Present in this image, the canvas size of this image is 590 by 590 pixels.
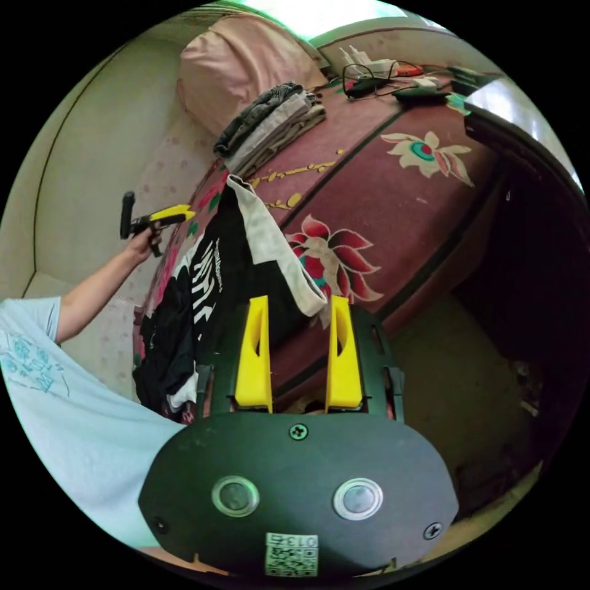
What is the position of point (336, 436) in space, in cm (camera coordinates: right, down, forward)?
(1.3, 4.3, 4.3)

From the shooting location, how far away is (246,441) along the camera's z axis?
0.042m

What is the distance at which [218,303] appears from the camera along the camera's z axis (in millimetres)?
303

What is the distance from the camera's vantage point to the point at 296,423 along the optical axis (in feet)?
0.154

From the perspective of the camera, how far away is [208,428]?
0.044 meters

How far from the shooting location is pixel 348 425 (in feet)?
0.149

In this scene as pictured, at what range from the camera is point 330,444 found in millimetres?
41

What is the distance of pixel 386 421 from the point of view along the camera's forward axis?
1.77 inches

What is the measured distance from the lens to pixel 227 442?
41mm

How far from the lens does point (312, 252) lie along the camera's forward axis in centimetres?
23.0
